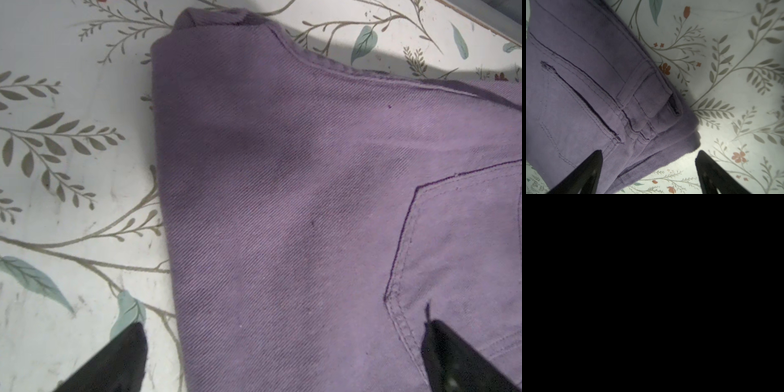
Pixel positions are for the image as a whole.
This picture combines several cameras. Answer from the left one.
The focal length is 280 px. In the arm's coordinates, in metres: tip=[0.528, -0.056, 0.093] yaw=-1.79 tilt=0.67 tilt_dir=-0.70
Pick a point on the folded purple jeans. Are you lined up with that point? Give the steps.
Folded purple jeans: pixel (294, 207)
Where the gripper would land if lowered straight down: (245, 294)
Error right in the picture ≈ 0.022 m
Error up in the picture ≈ 0.042 m
Picture right, in the arm's axes = (cos(yaw), sin(yaw)) = (cos(-1.79), sin(-1.79)) = (-0.217, -0.976)
Picture up, in the arm's axes = (-sin(yaw), cos(yaw)) = (0.976, -0.217)
Move = error right · picture right + error up · picture up = 0.022 · (-0.217, -0.976) + 0.042 · (0.976, -0.217) = (0.036, -0.031) m
New position = tip + move = (0.528, -0.056) + (0.036, -0.031) = (0.564, -0.087) m
Length of the move = √(0.036² + (-0.031)²) = 0.048 m
Lined up (within 0.02 m)? 0.048 ≥ 0.02, so no
